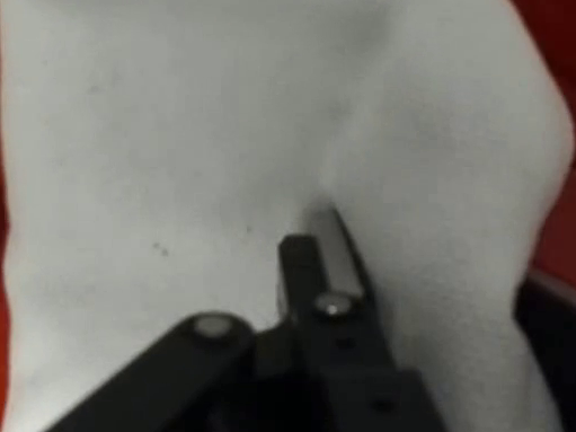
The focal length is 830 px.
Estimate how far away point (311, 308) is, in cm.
12.4
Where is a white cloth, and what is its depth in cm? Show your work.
Pixel: (271, 59)
Edge pixels: (1, 139), (571, 136)
Apparent span = √((571 − 1)² + (139 − 136)²) = 570 px
Physical span ≈ 10.8 cm
Distance = focal length × physical span ÷ apparent span = 830 × 10.8 ÷ 570 = 15.7 cm
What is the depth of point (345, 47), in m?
0.154
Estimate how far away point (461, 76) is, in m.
0.142
